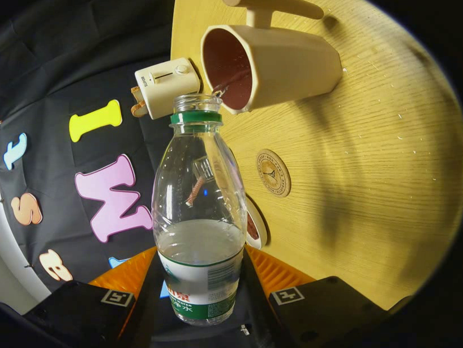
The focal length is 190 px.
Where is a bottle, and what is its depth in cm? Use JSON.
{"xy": [197, 198], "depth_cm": 9.8}
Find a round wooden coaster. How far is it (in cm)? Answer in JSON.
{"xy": [273, 172], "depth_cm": 30.8}
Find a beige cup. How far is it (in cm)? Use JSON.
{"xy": [275, 63], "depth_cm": 9.1}
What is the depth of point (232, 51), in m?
0.133
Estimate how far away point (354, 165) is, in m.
0.144
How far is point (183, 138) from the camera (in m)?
0.104
